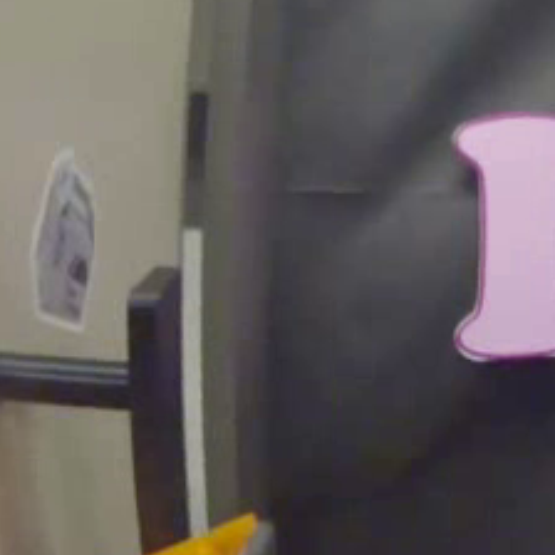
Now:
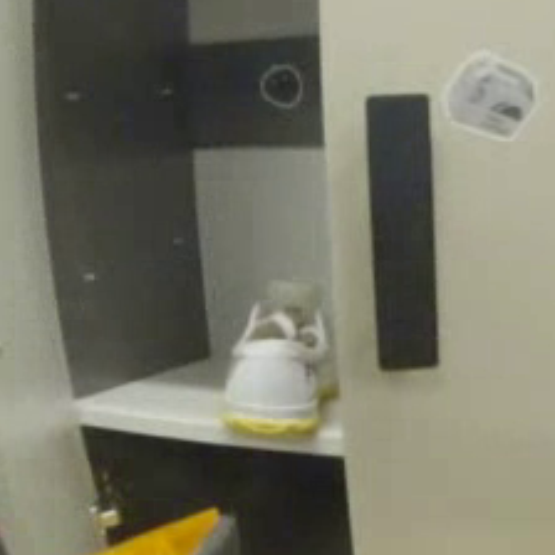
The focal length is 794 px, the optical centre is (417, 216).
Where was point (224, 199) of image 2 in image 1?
out of view
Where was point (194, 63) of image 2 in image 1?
out of view
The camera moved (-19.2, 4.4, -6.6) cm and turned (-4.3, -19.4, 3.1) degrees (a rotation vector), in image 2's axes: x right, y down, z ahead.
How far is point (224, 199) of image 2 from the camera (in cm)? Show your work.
In image 1: out of view, so can't triangulate
Depth ≈ 79.7 cm
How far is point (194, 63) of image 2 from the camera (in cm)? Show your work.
In image 1: out of view, so can't triangulate
Depth ≈ 77.8 cm
